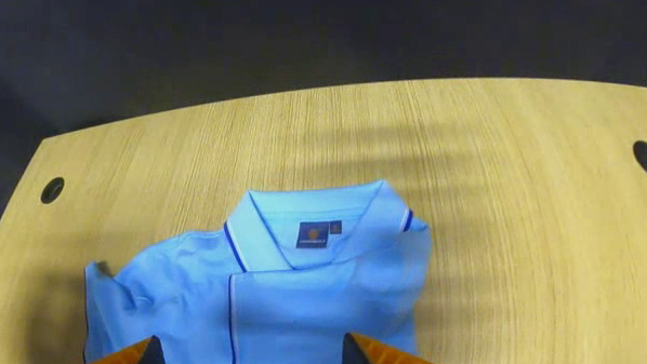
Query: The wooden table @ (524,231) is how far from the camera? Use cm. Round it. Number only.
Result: 28
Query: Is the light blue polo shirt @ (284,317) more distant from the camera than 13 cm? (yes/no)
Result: yes
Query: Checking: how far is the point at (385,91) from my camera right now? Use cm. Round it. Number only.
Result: 43
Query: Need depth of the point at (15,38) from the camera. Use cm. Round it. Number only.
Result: 26
